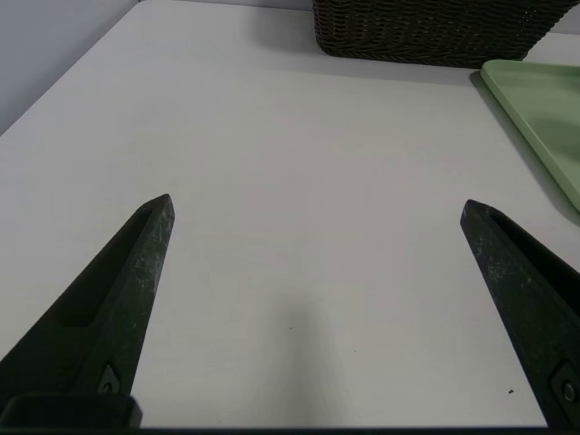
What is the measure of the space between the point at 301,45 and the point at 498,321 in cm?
37.8

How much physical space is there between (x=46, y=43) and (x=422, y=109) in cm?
36.3

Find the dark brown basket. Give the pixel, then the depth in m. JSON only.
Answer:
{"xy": [438, 30], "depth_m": 0.407}

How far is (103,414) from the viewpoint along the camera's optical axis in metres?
0.056

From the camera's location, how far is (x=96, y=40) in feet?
1.498

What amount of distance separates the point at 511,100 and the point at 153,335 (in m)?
0.394

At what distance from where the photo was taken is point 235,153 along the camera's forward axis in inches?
11.72

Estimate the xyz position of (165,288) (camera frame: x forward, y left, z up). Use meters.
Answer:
(0.207, 0.066, -0.038)

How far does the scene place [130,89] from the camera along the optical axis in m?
0.361

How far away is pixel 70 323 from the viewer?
0.074 metres

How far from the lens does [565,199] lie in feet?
0.931

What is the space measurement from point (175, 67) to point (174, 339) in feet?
1.004

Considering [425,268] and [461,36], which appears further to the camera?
[461,36]

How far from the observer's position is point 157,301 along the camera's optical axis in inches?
7.91

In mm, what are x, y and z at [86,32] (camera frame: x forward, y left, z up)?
(433, 228, 207)

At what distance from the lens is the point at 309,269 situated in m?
0.223

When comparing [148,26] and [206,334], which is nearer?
[206,334]

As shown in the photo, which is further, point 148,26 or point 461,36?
point 148,26
